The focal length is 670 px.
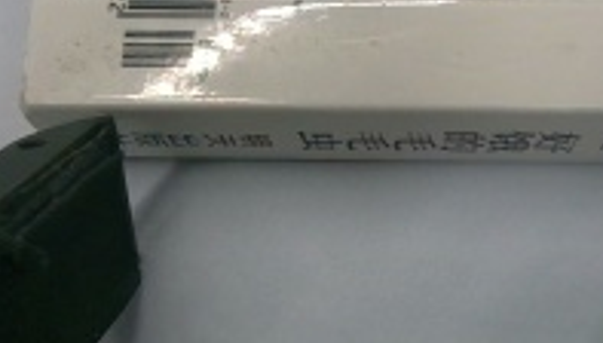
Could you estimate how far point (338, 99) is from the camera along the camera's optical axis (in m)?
0.087

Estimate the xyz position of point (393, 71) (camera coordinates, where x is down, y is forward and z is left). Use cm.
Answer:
(-1.3, 8.7, -1.2)

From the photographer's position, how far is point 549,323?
86 millimetres

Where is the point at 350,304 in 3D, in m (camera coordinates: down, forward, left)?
(0.018, 0.091, -0.007)

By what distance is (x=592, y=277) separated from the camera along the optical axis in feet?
0.284

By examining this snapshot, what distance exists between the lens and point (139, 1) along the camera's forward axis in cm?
9.4

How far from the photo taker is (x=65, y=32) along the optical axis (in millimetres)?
89

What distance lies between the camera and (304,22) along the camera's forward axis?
3.57 inches

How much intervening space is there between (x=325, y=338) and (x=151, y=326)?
2.3 cm

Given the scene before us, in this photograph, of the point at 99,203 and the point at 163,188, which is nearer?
the point at 99,203

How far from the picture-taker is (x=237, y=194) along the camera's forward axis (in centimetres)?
9.9

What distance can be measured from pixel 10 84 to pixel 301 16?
49mm

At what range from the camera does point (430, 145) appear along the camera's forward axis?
93 mm

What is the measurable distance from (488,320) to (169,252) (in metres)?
0.045

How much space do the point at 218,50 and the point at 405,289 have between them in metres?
0.041

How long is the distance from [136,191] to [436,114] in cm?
4.5

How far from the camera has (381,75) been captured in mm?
87

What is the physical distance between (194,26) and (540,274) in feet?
0.190

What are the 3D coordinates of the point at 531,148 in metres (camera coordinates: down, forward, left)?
(-0.003, 0.090, -0.033)
